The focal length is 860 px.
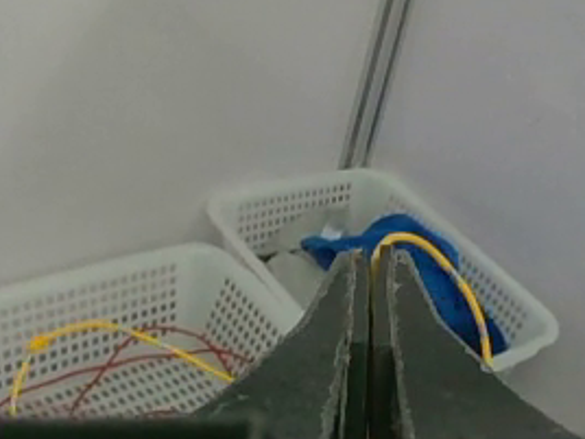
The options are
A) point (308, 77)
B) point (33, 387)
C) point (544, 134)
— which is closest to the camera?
point (33, 387)

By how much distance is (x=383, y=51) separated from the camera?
1.015m

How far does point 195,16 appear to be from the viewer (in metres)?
0.820

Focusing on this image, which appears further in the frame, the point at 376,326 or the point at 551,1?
the point at 551,1

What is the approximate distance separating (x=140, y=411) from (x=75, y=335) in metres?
0.096

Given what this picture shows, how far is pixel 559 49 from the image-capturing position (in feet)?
2.807

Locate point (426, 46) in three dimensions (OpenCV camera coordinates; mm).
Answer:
(158, -203, 987)

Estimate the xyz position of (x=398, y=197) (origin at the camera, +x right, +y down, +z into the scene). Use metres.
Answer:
(0.133, -0.028, 1.058)

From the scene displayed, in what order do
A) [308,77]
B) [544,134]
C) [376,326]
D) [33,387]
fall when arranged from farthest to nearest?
1. [308,77]
2. [544,134]
3. [33,387]
4. [376,326]

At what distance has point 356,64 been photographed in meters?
1.017

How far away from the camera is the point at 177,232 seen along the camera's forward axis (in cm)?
97.1

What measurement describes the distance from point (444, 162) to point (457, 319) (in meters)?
0.207

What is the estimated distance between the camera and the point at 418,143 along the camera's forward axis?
103.4cm

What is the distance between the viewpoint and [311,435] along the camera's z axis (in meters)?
0.075

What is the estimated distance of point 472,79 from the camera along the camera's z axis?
95.0 centimetres

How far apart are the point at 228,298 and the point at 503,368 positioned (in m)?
0.283

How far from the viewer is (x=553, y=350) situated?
95.4 cm

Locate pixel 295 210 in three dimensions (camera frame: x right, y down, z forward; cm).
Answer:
(0.6, -1.2, 104.4)

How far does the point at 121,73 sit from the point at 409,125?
382mm

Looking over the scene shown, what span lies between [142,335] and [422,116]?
1.339 feet

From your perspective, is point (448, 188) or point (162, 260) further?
point (448, 188)

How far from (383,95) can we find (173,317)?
1.221ft
